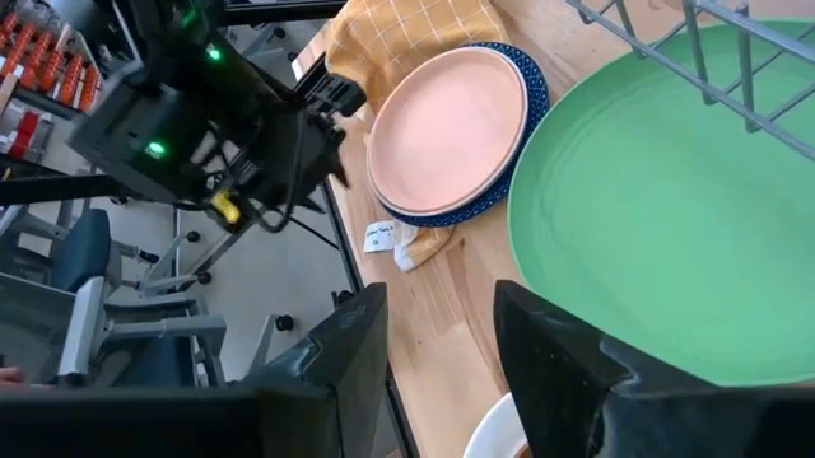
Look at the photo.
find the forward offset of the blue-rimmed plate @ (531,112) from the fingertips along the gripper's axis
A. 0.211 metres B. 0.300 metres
B
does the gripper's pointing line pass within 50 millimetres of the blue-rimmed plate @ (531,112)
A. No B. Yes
A
